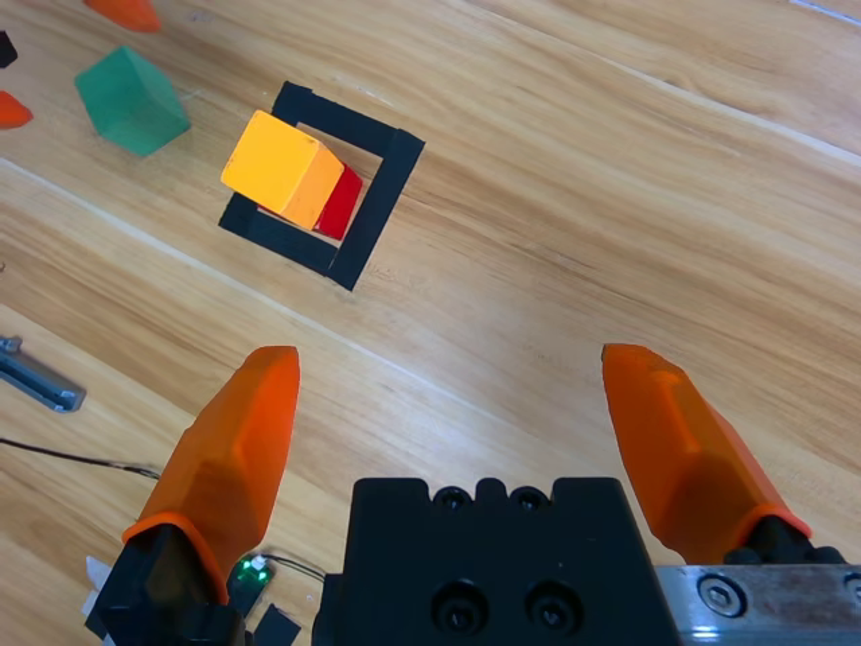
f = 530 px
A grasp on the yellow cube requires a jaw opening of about 5.1 cm.
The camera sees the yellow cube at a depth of 25.2 cm.
